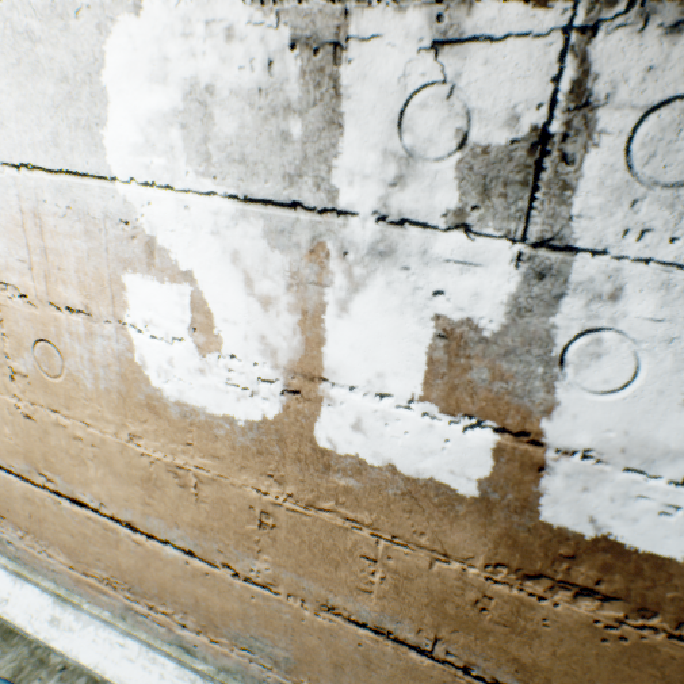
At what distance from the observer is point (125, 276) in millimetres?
1010

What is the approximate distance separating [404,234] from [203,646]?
141 cm

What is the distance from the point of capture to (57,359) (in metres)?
1.21

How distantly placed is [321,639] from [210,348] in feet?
2.69

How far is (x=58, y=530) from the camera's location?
152 centimetres

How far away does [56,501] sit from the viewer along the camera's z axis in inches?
57.7

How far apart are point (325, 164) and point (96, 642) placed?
174 centimetres

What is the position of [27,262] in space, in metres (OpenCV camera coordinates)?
(-0.78, -0.21, 1.12)

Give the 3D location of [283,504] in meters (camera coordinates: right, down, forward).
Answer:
(-0.13, 0.38, 1.06)

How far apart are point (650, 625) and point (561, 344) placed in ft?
1.86

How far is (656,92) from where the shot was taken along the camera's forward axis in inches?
20.6

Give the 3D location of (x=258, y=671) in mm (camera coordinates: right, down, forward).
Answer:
(-241, 956, 1346)

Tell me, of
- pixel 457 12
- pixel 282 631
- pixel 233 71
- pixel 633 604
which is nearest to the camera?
pixel 457 12

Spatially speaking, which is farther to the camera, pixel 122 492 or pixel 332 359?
pixel 122 492

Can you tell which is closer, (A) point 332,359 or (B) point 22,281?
(A) point 332,359

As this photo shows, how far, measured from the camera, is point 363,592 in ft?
3.47

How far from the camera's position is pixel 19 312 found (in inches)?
47.5

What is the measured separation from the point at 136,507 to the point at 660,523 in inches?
50.1

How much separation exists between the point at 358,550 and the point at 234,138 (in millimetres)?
908

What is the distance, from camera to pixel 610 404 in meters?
0.68

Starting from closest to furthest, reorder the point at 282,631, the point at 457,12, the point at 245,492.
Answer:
the point at 457,12
the point at 245,492
the point at 282,631

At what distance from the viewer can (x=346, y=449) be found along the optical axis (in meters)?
0.93
